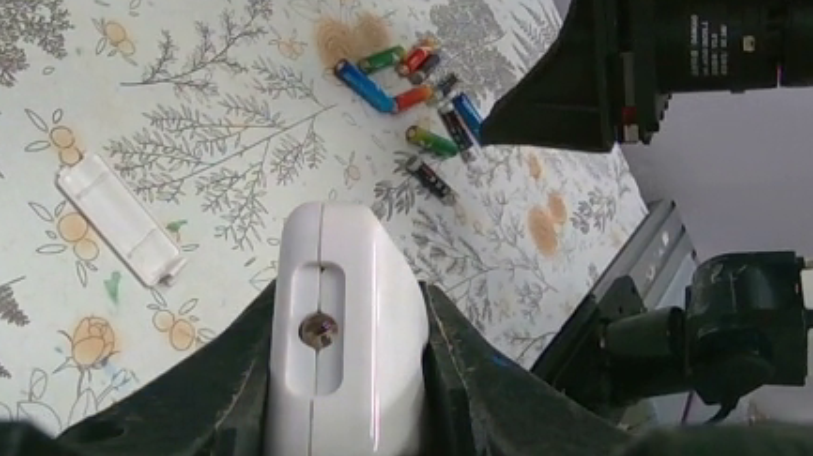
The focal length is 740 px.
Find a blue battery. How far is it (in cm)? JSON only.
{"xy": [350, 74], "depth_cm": 42.9}
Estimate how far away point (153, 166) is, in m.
0.31
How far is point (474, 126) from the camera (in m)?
0.52
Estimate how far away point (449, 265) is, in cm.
45.6
